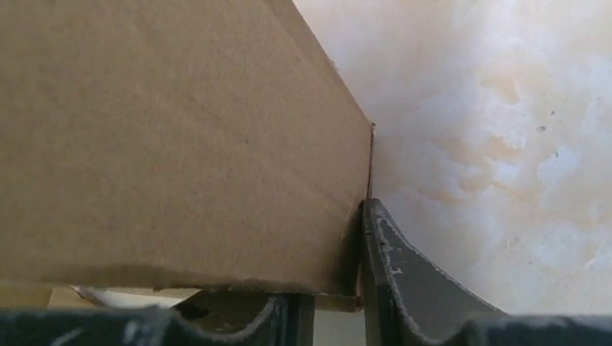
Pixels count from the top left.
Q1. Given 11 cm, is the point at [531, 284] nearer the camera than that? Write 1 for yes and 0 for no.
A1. 0

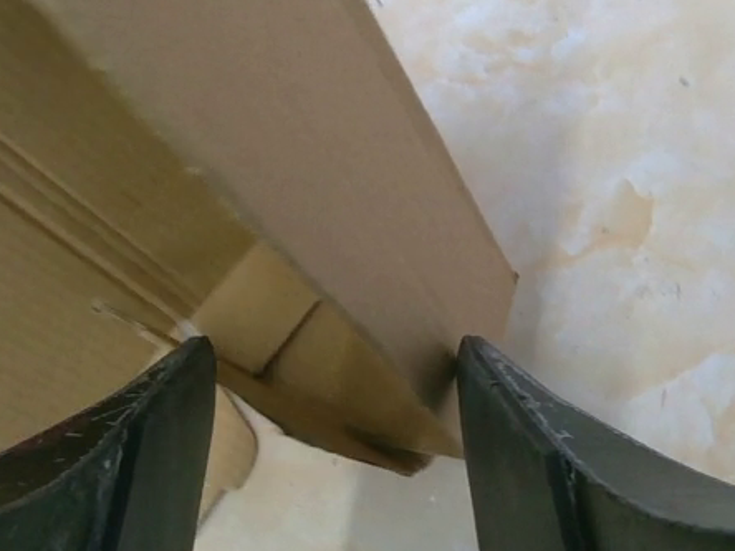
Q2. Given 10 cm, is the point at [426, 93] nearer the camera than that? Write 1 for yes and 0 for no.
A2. 0

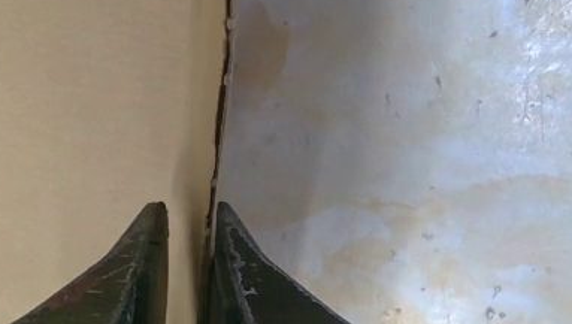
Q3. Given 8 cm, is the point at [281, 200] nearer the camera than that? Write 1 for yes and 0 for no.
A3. 0

